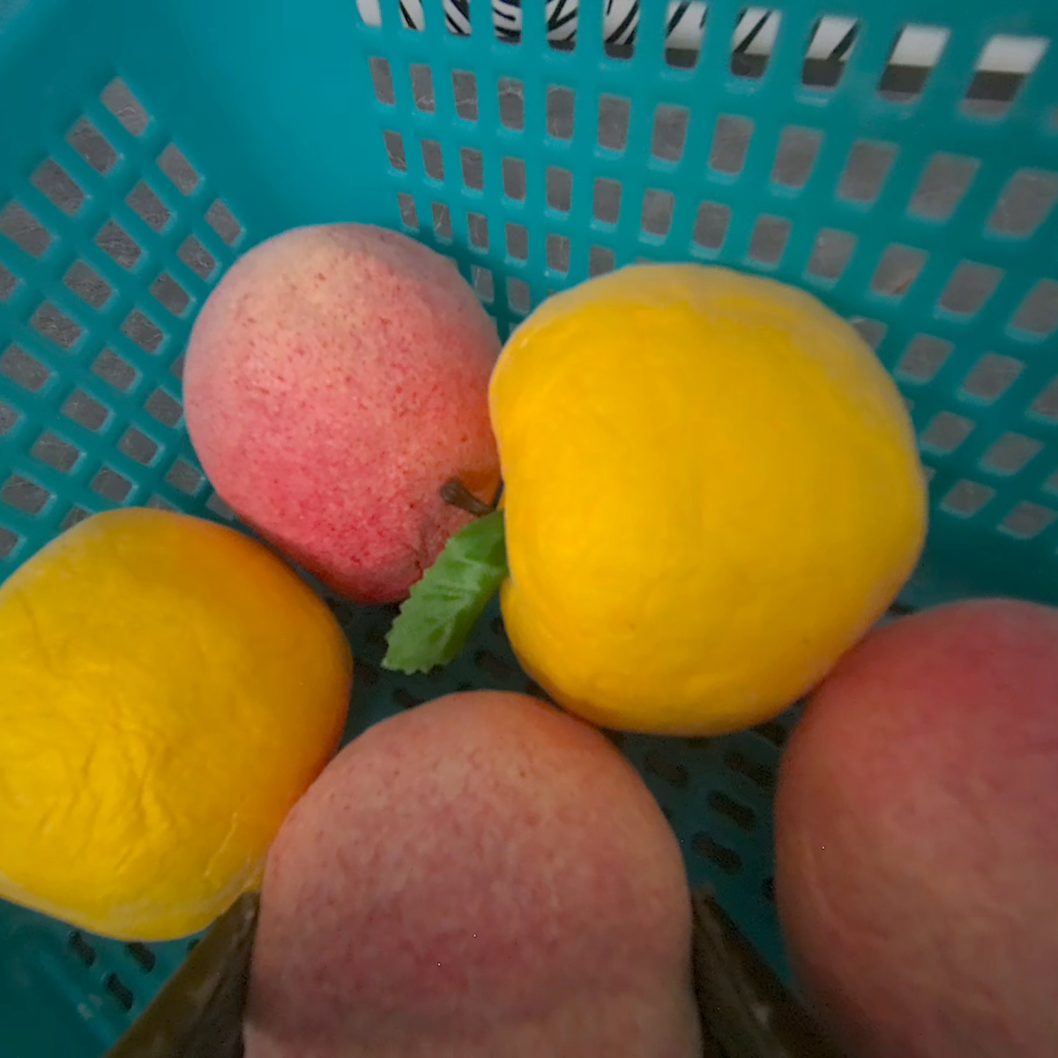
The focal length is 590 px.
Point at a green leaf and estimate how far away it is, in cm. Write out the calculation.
Pixel: (446, 604)
Edge pixels: (422, 577), (481, 613)
Apparent size = √((481 − 422)² + (613 − 577)²) = 69 px
Real size ≈ 1.2 cm
Distance from the camera = focal length × real size / apparent size = 590 × 1.2 / 69 = 10.3 cm
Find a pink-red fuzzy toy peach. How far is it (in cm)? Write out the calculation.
Pixel: (340, 358)
Edge pixels: (240, 517), (460, 275)
Apparent size = √((460 − 240)² + (517 − 275)²) = 327 px
Real size ≈ 6.4 cm
Distance from the camera = focal length × real size / apparent size = 590 × 6.4 / 327 = 11.5 cm
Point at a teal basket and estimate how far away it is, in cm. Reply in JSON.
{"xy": [1039, 182], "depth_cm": 8.5}
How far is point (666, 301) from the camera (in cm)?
8.4
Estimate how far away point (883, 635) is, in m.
0.084
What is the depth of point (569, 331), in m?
0.085
